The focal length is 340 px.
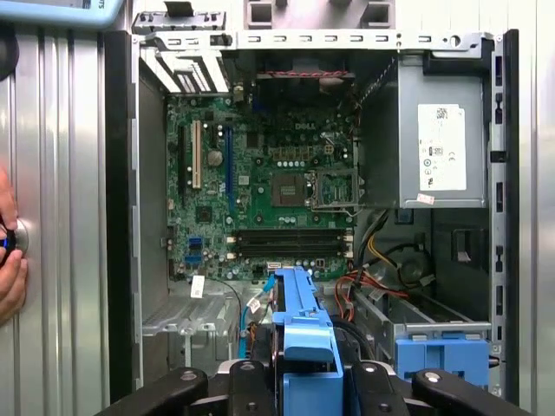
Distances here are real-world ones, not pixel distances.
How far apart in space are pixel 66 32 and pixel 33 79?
7.8cm

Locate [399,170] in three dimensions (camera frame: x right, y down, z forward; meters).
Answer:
(0.111, -0.038, 0.311)

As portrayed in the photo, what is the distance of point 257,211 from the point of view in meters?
0.450

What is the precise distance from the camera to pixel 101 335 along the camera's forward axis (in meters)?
0.468

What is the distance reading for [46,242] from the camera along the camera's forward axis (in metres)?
0.466

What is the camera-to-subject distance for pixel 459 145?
310 mm

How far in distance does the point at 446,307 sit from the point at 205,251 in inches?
11.43

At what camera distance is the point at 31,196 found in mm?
464

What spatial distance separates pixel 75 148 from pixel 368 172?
39.0 centimetres

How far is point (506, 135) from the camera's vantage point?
30.0 cm

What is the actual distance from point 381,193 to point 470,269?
0.406 feet

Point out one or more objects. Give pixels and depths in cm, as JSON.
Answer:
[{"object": "disk", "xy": [299, 333], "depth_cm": 12.6}, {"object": "light blue latch", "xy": [442, 355], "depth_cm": 30.0}]

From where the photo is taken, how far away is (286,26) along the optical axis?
0.455 metres

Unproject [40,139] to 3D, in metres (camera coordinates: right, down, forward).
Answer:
(-0.323, -0.100, 0.462)

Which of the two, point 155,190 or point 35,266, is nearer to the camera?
point 155,190

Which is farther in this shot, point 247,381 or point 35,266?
point 35,266

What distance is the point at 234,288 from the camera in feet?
1.494

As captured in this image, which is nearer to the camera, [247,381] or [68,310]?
[247,381]
